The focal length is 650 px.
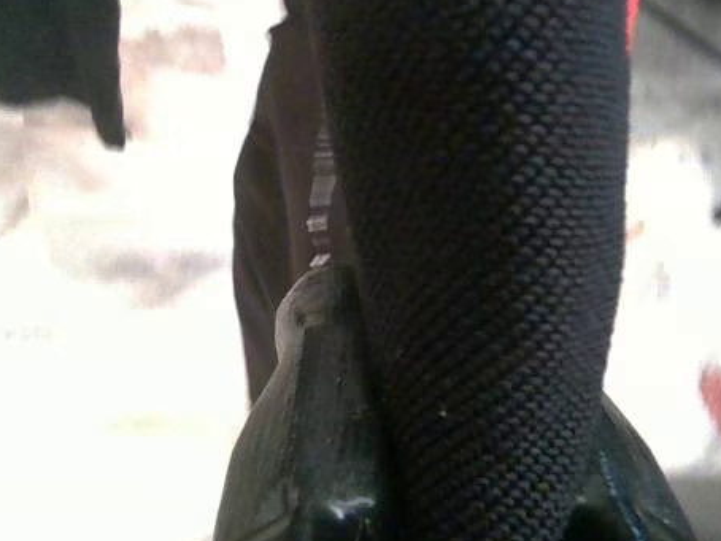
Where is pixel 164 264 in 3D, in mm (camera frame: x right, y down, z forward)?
(-268, -9, 877)

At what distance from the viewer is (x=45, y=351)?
0.810 meters

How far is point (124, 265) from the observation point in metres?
0.866

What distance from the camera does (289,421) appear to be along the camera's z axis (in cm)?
6.2

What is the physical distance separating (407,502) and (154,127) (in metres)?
0.973

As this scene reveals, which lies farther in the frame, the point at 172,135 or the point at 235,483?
the point at 172,135

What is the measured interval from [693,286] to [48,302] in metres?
0.972

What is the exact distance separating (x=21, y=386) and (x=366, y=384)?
0.847 m

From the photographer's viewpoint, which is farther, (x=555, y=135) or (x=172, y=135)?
(x=172, y=135)

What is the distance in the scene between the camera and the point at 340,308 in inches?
2.80

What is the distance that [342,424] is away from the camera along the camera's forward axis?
0.061 meters

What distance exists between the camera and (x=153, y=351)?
0.833 m

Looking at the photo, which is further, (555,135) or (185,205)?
(185,205)

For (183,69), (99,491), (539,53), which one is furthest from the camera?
(183,69)

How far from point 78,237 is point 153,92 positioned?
0.261 meters

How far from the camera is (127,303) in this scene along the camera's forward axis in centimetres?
84.9

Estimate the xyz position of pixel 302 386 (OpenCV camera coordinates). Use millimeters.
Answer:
(-6, 12, 65)

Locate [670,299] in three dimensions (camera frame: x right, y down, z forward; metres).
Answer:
(0.495, 0.045, 1.035)

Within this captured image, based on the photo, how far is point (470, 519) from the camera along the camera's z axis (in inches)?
2.25

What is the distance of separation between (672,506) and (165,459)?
0.802 metres

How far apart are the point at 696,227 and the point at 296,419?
119.3 centimetres

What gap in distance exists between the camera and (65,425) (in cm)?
78.3

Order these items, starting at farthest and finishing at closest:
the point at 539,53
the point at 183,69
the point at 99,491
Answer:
1. the point at 183,69
2. the point at 99,491
3. the point at 539,53
